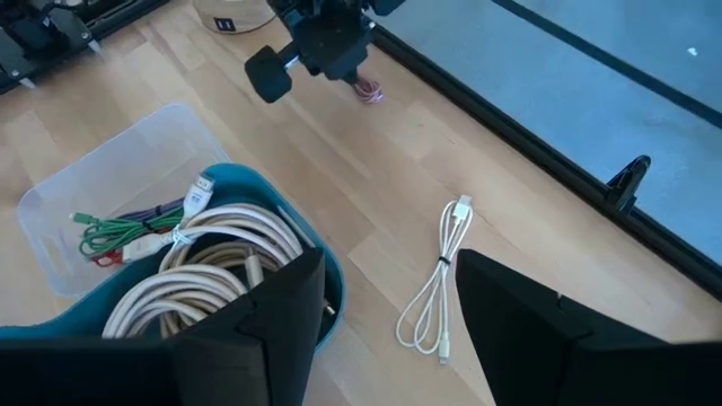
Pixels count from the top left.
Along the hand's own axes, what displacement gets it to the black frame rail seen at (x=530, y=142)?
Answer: right by 7.6in, down by 1.2in and forward by 13.3in
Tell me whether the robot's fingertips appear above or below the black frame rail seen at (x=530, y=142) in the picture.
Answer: below
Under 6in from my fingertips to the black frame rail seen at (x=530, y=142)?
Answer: no
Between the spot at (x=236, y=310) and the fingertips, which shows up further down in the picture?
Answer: the spot at (x=236, y=310)
